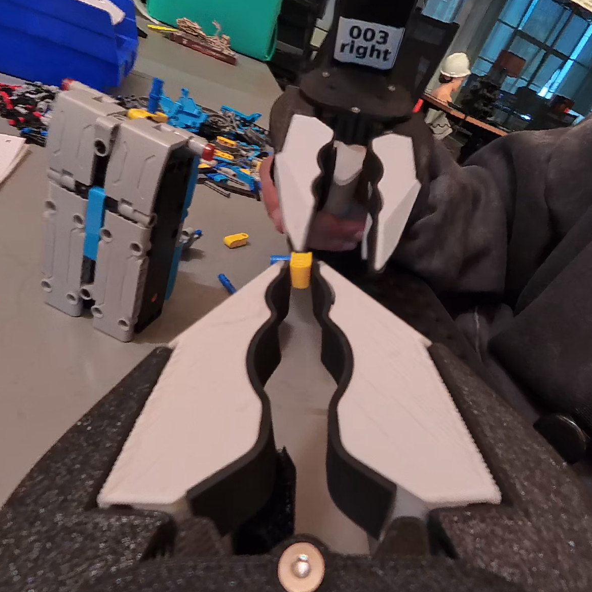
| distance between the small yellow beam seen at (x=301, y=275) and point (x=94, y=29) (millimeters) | 498 |
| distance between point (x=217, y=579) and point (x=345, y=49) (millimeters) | 284 |
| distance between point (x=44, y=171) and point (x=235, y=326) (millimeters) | 335 |
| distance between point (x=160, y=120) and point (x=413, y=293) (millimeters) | 240 |
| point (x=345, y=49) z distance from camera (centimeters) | 25.8 |
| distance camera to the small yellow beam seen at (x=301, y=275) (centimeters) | 14.0 |
